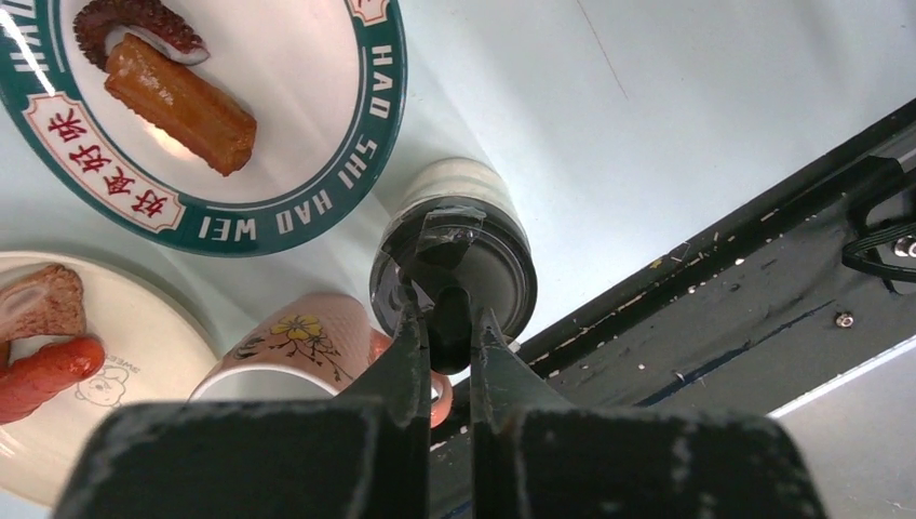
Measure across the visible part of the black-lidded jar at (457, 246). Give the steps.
Physical size ≈ 5.4 cm
Edge pixels: (381, 244), (530, 249)
Size in the image = sqrt((530 - 381)^2 + (249 - 244)^2) = 149 px
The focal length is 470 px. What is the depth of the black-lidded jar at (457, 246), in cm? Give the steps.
Depth = focal length * physical size / size in the image = 470 * 5.4 / 149 = 17.0 cm
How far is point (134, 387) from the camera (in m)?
0.308
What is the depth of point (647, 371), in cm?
31.2
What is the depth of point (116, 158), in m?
0.249
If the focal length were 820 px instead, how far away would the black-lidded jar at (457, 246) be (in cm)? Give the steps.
Depth = focal length * physical size / size in the image = 820 * 5.4 / 149 = 29.7 cm
